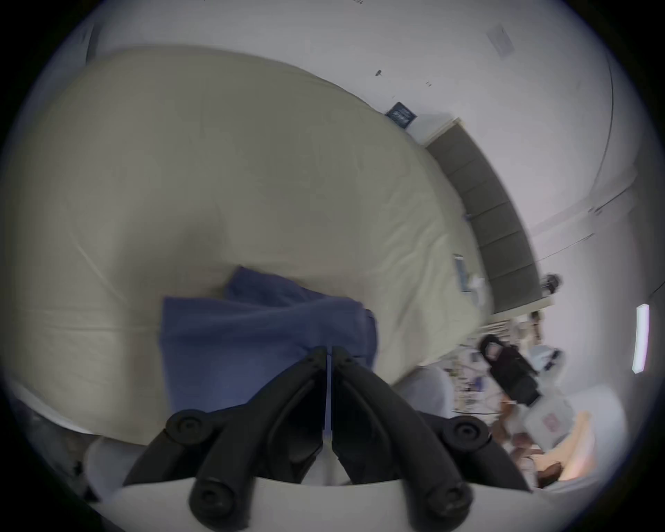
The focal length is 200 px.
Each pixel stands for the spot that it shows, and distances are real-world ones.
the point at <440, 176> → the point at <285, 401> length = 112.5 cm
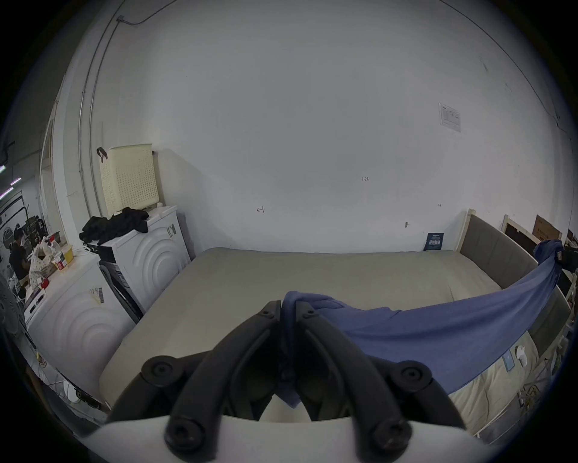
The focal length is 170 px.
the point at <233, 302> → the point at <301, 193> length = 69.1 cm
